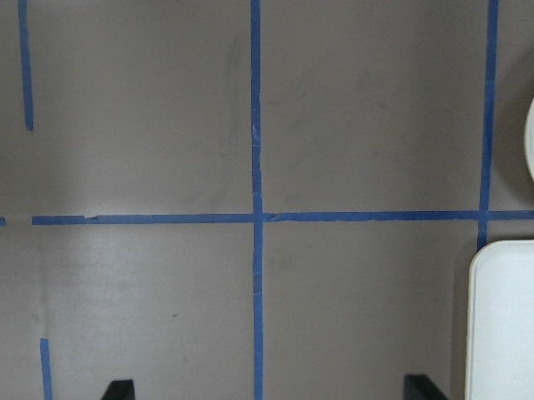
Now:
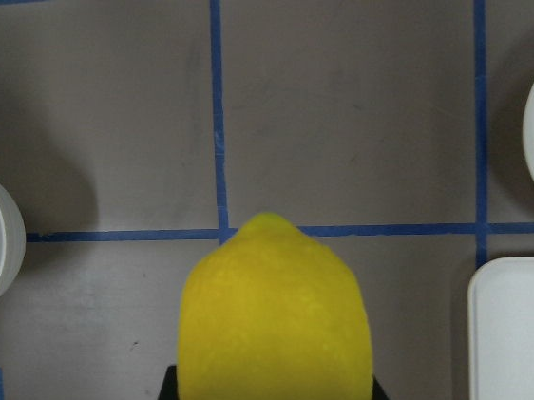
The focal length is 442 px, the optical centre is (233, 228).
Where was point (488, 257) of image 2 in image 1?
[488, 240]
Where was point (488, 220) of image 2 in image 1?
[490, 208]
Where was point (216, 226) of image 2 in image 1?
[251, 211]
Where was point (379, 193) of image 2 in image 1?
[398, 183]
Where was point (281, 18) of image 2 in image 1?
[315, 22]
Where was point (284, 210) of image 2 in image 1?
[313, 197]
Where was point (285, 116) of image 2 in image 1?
[316, 112]
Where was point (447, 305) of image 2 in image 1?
[451, 281]
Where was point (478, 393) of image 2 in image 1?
[475, 356]
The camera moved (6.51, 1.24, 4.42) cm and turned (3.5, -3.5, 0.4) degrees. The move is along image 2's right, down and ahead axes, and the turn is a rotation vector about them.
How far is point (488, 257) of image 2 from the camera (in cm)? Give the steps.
Match in image 1: (488, 240)
Lens distortion: small
Corrected for the turn = (488, 240) rotated by (-3.5, 3.5, -0.4) degrees = (527, 266)
Shift in x = 527 - 488 = 39 px
Pixels from centre = 527 - 233 = 294 px
Depth = (focal length × move right - pixels from centre × move ahead) / shift = (442 × 6.51 - 294 × 4.42) / 39 = (2877.42 - 1299.48) / 39 = 1577.94 / 39 = 40.5 cm
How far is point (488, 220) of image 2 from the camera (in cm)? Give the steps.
Match in image 1: (490, 208)
Lens distortion: small
Corrected for the turn = (490, 208) rotated by (-3.5, 3.5, -0.4) degrees = (527, 233)
Shift in x = 527 - 488 = 39 px
Pixels from centre = 527 - 233 = 294 px
Depth = (focal length × move right - pixels from centre × move ahead) / shift = (442 × 6.51 - 294 × 4.42) / 39 = (2877.42 - 1299.48) / 39 = 1577.94 / 39 = 40.5 cm
